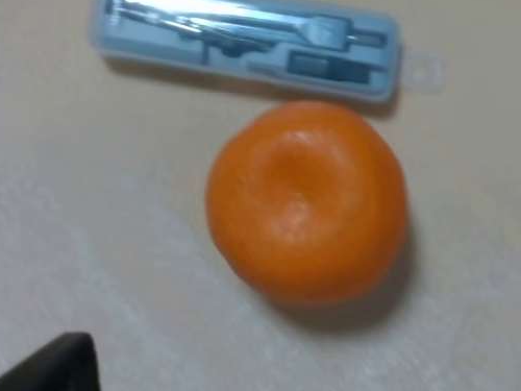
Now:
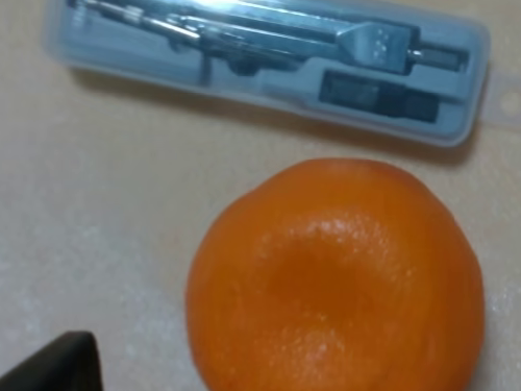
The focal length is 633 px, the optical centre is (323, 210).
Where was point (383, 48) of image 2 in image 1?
[329, 33]
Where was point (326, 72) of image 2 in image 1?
[290, 52]
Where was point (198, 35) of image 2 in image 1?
[199, 30]
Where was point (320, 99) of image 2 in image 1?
[288, 71]
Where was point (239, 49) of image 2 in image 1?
[228, 38]
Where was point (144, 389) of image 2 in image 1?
[166, 293]
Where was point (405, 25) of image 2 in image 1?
[343, 18]
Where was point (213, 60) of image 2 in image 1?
[210, 48]
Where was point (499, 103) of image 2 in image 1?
[412, 73]
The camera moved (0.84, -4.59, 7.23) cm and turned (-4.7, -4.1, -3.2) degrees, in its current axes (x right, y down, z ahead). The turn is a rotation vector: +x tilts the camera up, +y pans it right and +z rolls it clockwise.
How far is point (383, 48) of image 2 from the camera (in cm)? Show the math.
In image 1: (329, 33)
Lens distortion: small
Without the rotation = (329, 33) rotated by (4.7, 4.1, 3.2) degrees = (387, -23)
Disparity in y = -23 - 48 = -71 px
Pixels from centre = -23 - 210 = -233 px
Depth = (focal length * move down - pixels from centre * move ahead) / disparity = (633 * (-4.59) - (-233) * 7.23) / (-71) = (-2905.47 - (-1684.59)) / (-71) = -1220.88 / (-71) = 17.2 cm
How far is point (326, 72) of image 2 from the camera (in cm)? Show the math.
In image 1: (290, 52)
Lens distortion: small
Without the rotation = (290, 52) rotated by (4.7, 4.1, 3.2) degrees = (346, -5)
Disparity in y = -5 - 72 = -77 px
Pixels from centre = -5 - 210 = -215 px
Depth = (focal length * move down - pixels from centre * move ahead) / disparity = (633 * (-4.59) - (-215) * 7.23) / (-77) = (-2905.47 - (-1554.45)) / (-77) = -1351.02 / (-77) = 17.5 cm
